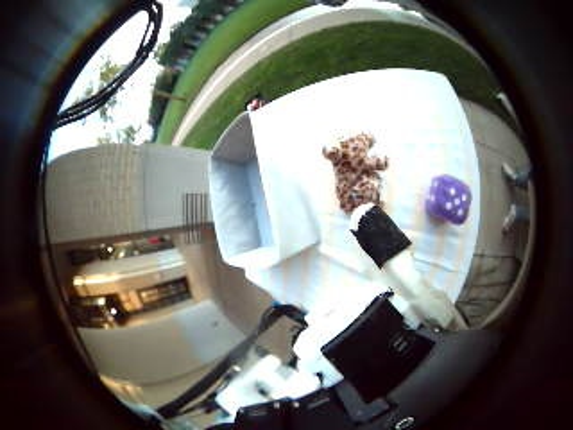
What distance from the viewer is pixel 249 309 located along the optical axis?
2.04 meters

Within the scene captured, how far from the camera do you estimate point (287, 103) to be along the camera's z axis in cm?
37.6

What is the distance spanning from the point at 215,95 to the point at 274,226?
3876mm

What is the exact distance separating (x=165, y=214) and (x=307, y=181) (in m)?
1.34

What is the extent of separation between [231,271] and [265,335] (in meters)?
1.35

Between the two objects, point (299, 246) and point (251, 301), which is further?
point (251, 301)

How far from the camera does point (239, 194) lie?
0.45 metres

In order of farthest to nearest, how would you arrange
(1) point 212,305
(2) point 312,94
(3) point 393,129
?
(1) point 212,305
(2) point 312,94
(3) point 393,129

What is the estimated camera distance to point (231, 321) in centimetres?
268.5

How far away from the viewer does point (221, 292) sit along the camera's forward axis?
2.76 metres

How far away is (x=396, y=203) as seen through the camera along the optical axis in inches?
9.01

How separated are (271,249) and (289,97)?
0.50m

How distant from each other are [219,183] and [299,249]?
0.32 m

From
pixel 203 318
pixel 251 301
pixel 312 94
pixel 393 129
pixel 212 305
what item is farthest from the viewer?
pixel 212 305

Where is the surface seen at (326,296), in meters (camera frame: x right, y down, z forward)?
(0.117, 0.238, 0.333)

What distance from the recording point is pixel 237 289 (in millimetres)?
2217

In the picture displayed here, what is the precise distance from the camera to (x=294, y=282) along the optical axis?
39.9 centimetres

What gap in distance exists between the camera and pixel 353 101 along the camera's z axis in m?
0.26

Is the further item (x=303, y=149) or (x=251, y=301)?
(x=251, y=301)

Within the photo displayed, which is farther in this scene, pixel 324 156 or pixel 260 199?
pixel 260 199

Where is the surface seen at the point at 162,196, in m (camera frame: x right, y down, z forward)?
(-1.132, -0.141, 0.975)

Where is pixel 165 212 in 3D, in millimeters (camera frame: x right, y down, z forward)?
(-1108, 7, 1005)

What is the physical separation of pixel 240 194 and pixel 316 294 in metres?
0.40
